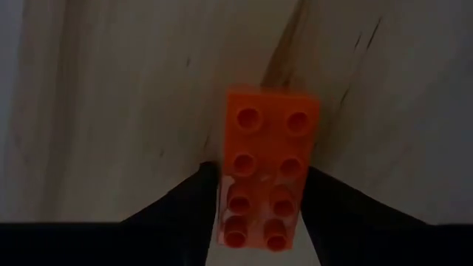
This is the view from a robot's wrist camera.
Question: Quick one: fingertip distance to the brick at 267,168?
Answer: Something like 2.4 centimetres.

